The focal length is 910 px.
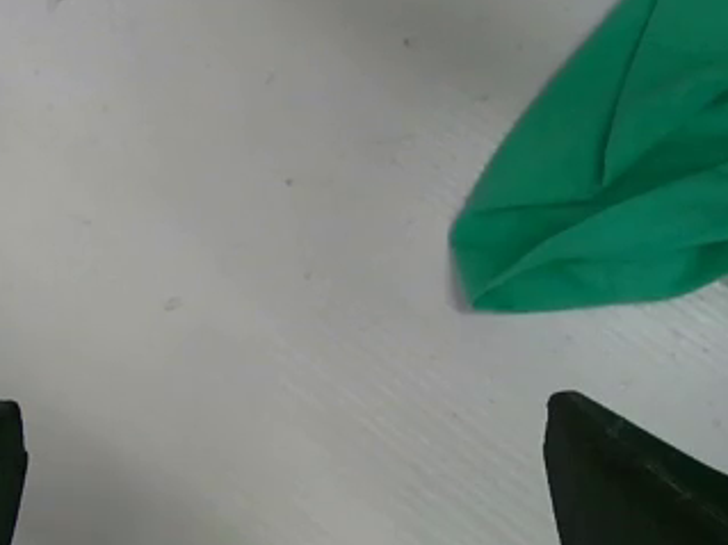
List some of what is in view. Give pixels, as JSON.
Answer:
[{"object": "table", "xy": [619, 395]}]

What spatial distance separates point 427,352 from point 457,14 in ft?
0.387

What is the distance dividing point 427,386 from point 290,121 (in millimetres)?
104

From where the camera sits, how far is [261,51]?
322mm

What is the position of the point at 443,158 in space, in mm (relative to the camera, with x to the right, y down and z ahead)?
(27, -39, 316)

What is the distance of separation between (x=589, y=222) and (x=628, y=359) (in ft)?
0.171

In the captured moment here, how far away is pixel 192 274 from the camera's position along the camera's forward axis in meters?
0.319

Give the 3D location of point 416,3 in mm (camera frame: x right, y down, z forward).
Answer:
(18, -94, 320)

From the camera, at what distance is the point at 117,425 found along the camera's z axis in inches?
12.50

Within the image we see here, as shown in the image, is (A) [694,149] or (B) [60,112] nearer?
(A) [694,149]

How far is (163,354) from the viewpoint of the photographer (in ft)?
1.043

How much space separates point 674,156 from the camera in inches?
11.94

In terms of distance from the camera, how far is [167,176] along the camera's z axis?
1.054 feet

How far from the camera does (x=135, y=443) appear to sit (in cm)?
31.7

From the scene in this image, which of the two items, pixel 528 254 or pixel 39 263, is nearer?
pixel 528 254

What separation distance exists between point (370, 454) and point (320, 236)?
0.078m

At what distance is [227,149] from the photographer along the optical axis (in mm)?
321
